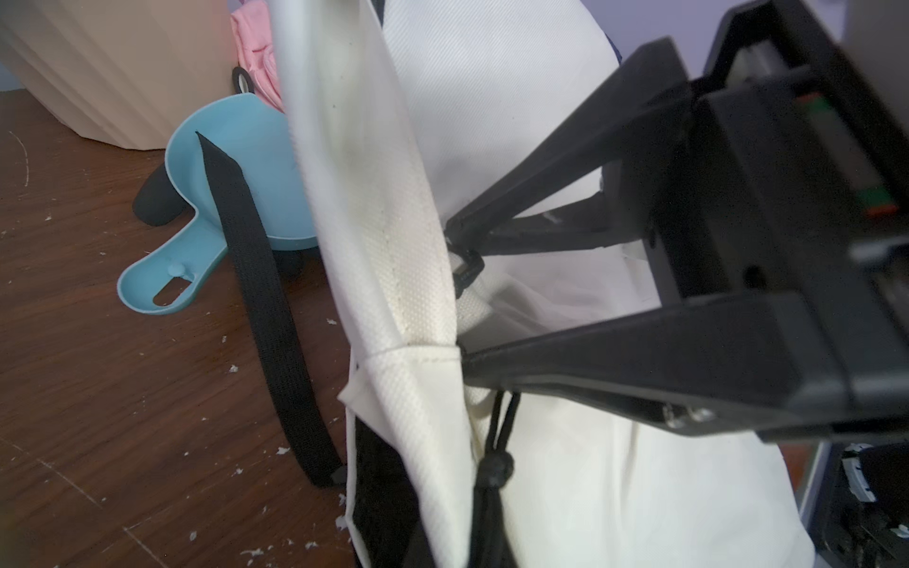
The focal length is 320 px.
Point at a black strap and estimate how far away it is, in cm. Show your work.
Pixel: (272, 326)
Edge pixels: (210, 141), (326, 486)
Size in pixels = √((326 − 210)² + (486 − 141)²) = 364 px
Physical size ≈ 26.0 cm
Distance = focal length × physical size / size in pixels = 320 × 26.0 / 364 = 22.9 cm
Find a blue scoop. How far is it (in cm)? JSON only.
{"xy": [244, 127], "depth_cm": 27.1}
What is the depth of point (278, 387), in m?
0.21
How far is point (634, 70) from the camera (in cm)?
9.0
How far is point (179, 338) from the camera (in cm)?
22.0
